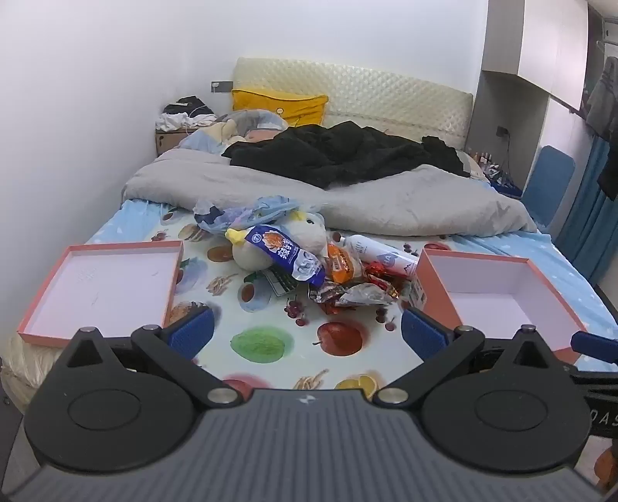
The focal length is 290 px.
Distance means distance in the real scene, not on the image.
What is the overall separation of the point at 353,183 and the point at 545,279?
0.67m

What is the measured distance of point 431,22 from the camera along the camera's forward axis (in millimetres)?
1555

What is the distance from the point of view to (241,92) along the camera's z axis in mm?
1771

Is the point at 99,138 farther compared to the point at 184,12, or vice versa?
the point at 184,12

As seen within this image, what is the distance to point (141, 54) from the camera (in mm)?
1197

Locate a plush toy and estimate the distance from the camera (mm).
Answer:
[252,258], 596 mm

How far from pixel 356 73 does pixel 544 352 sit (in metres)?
2.13

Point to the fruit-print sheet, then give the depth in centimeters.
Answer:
[270,340], 48.6 centimeters

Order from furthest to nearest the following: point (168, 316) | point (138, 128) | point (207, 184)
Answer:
point (138, 128), point (207, 184), point (168, 316)

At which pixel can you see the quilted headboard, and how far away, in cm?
(386, 96), 184.7 cm

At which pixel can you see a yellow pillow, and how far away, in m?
(278, 104), 1.780 m

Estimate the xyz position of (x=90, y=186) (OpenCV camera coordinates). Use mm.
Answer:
(-1048, -267, 1078)

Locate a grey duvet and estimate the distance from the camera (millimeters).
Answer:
(386, 201), 872 millimeters

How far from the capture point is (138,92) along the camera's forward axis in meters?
1.31

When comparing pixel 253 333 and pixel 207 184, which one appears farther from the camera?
pixel 207 184

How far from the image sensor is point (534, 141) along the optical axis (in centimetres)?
155.4

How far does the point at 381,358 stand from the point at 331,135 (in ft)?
2.75

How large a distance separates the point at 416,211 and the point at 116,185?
1.49 meters

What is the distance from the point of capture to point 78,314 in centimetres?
43.9

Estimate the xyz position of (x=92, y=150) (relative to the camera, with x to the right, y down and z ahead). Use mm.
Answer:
(-1030, -435, 1036)

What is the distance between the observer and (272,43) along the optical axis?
1.75m

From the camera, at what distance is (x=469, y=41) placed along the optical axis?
1582 millimetres

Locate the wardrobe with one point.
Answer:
[541, 46]
